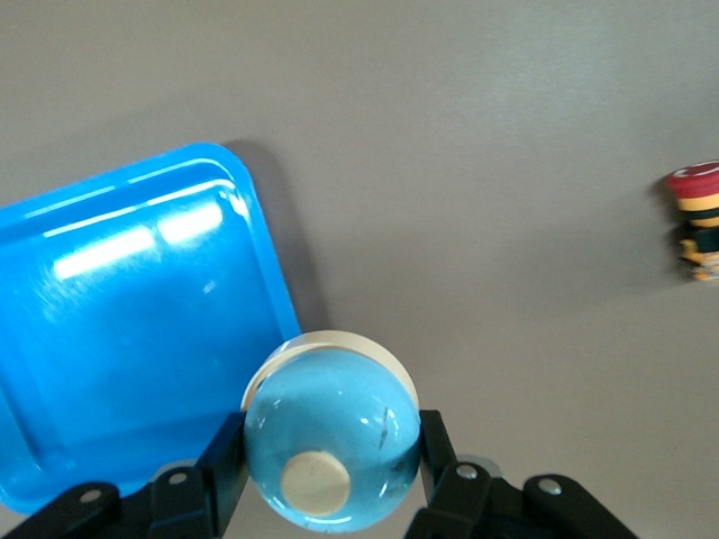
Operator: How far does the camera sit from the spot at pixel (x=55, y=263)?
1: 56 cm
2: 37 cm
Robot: 2: 37 cm
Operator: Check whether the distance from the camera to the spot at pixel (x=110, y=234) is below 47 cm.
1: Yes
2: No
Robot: 1: Yes
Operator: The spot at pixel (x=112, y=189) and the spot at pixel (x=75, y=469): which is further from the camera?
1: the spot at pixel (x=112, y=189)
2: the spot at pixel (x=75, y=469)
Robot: 2: the spot at pixel (x=75, y=469)
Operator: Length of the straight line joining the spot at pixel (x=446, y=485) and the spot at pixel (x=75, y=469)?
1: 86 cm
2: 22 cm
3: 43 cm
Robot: 3: 43 cm
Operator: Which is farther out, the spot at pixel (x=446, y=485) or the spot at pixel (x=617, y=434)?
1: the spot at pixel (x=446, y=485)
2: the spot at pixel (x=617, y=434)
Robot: 2: the spot at pixel (x=617, y=434)
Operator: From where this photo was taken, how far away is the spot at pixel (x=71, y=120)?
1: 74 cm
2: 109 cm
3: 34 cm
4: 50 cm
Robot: 3: 34 cm
